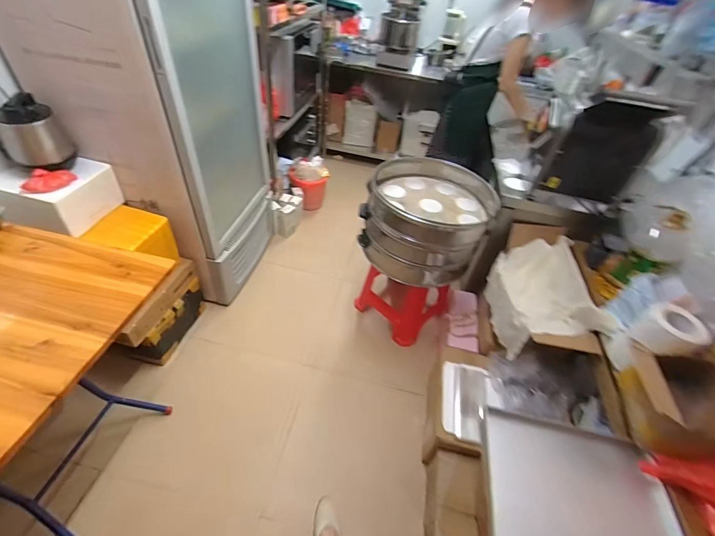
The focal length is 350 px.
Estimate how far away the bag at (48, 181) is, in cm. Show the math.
Endpoints: (25, 180), (75, 180)
Actual size ≈ 17.2 cm
Apparent size = 75 - 25 = 50 px
Depth = focal length · actual size / apparent size = 350 · 17.2 / 50 = 120.4 cm
